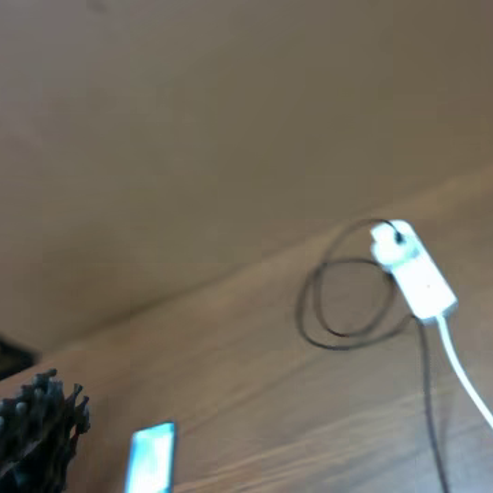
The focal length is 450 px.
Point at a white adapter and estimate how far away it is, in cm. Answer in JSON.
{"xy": [401, 255], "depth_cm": 71.7}
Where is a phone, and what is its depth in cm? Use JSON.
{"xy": [151, 453], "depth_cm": 69.7}
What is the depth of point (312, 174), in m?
0.80
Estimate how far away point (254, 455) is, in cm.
64.3
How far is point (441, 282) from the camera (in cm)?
68.7
